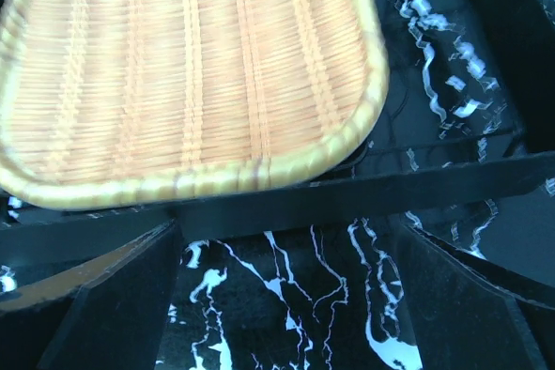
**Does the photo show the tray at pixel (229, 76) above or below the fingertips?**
Above.

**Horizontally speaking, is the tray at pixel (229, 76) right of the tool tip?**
No.

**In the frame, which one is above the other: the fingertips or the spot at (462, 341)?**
The fingertips.

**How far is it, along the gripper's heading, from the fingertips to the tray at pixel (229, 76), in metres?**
0.08

